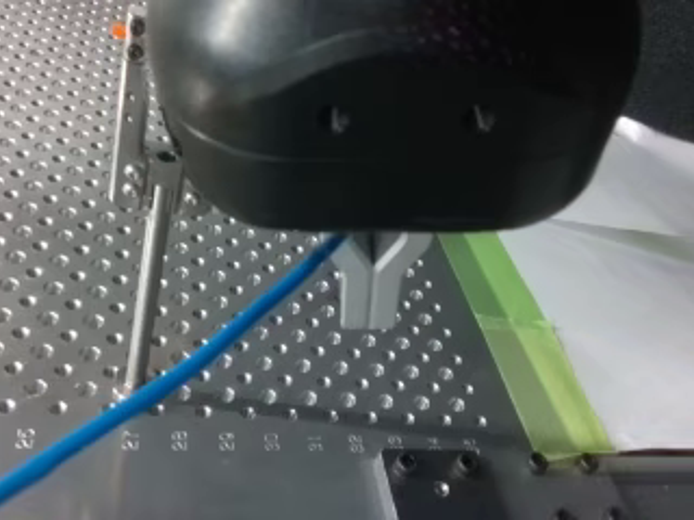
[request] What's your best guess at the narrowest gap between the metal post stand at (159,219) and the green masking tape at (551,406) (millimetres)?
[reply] 193 millimeters
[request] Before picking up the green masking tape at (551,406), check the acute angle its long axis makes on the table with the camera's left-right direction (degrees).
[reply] 79°
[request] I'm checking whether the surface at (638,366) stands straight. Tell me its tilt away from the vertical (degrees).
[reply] 88°
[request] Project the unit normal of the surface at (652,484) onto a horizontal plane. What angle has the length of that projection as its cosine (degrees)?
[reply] 86°
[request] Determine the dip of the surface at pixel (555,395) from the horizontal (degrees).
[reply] 0°
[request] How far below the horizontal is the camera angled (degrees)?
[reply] 37°
